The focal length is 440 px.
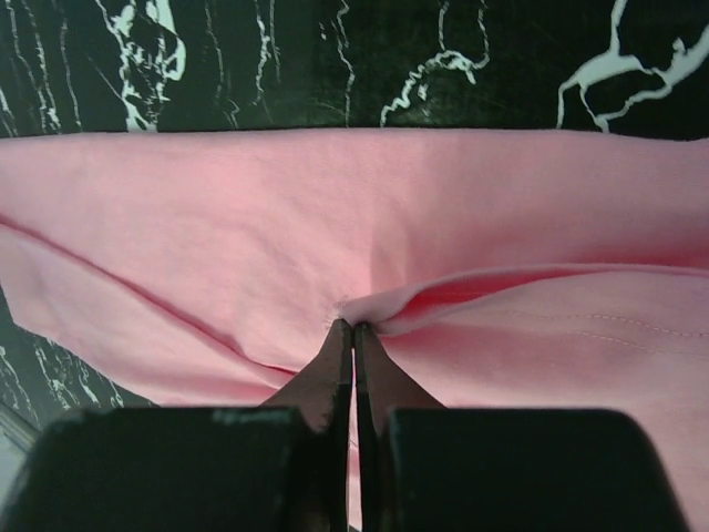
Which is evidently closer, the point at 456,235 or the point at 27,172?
the point at 456,235

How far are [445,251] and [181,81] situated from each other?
6.04 inches

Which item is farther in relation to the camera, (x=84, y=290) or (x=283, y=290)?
(x=84, y=290)

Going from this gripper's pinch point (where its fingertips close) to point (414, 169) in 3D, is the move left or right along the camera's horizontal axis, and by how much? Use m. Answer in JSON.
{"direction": "right", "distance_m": 0.023}

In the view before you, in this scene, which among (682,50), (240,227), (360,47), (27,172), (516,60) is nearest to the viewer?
(682,50)

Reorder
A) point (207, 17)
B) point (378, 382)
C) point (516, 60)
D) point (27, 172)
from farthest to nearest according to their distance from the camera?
point (27, 172), point (207, 17), point (516, 60), point (378, 382)

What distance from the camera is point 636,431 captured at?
0.110 feet

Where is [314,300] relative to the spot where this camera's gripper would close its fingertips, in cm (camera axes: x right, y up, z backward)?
(-2.0, 0.5, -6.4)

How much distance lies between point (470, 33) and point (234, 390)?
0.24 m

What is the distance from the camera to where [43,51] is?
26.0 cm

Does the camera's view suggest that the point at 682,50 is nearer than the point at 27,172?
Yes

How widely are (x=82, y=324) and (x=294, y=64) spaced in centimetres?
31.3

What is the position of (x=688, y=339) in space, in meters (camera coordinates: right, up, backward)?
(0.103, -0.021, -0.133)

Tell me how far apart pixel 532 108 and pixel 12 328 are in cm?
60.3

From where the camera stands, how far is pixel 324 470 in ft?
0.17

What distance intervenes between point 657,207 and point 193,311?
9.72 inches

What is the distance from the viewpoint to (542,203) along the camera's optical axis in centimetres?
14.4

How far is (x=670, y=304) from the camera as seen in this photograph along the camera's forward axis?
13.2cm

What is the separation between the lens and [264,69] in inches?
7.20

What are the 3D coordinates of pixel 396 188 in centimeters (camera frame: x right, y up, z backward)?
(1.5, 3.2, -17.0)

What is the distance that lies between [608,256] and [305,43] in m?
0.14

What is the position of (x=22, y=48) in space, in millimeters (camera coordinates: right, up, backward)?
(-212, 140, -271)

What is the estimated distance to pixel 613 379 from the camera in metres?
0.15

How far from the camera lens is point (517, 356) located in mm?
164

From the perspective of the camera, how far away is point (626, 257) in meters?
0.14

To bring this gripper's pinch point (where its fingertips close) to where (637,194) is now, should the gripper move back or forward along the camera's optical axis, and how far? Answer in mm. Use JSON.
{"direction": "back", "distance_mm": 21}

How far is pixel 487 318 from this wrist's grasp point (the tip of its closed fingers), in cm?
5.2
